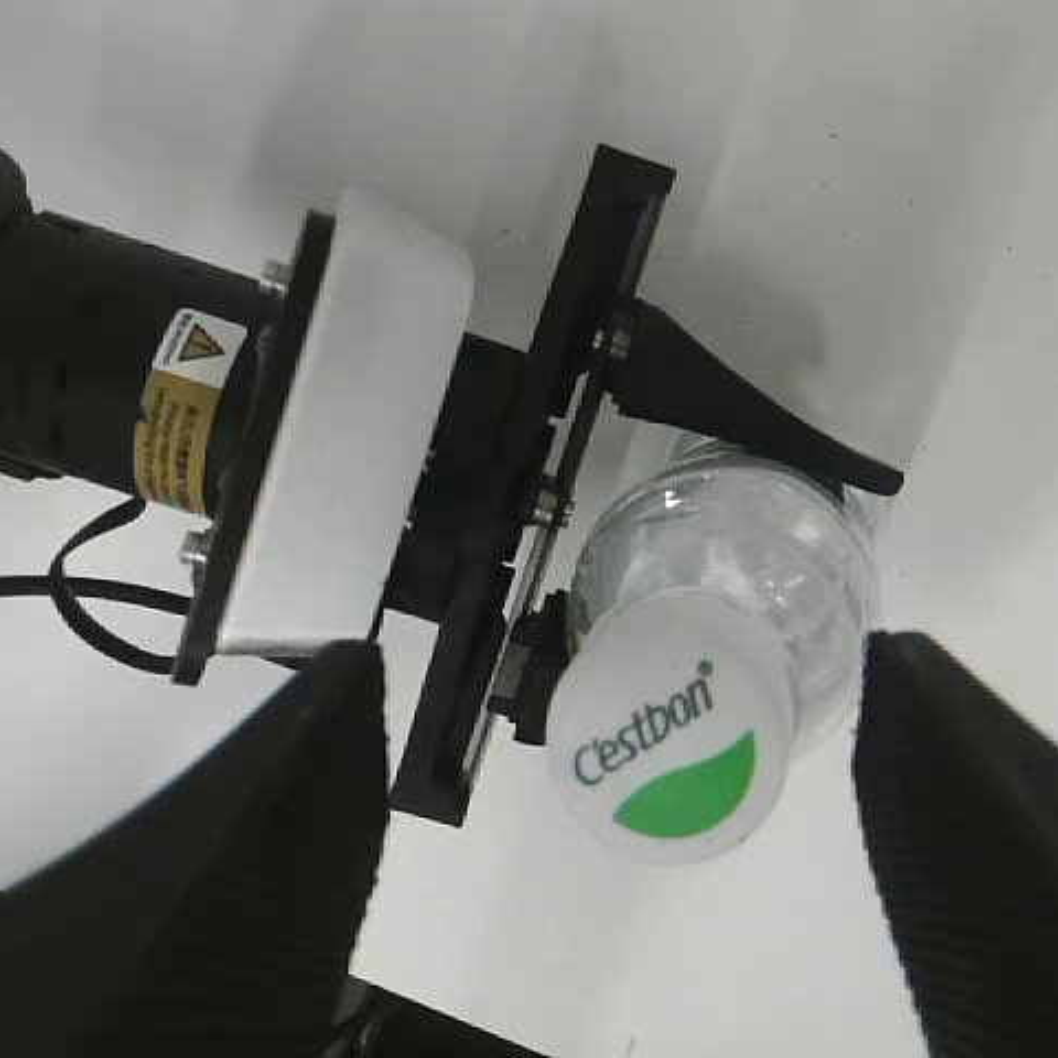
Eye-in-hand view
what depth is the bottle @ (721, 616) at That's 145 mm.
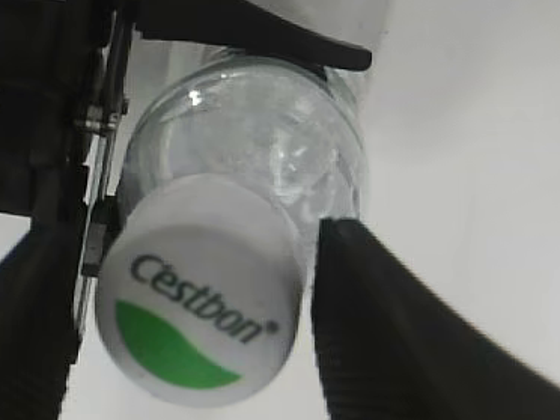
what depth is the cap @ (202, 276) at That's 108 mm.
